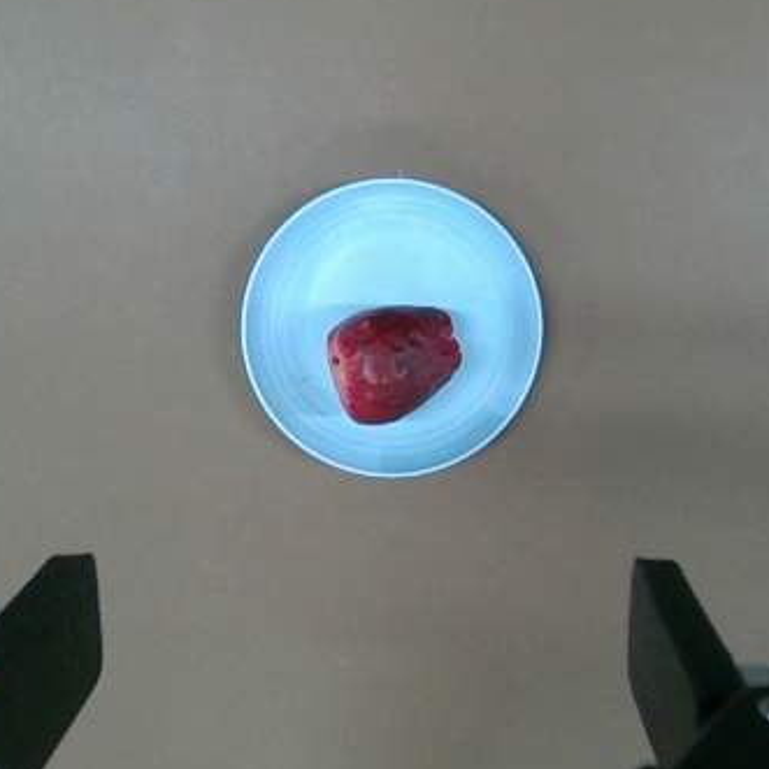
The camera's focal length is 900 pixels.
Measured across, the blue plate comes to 0.200 metres.
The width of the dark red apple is 0.083 metres.
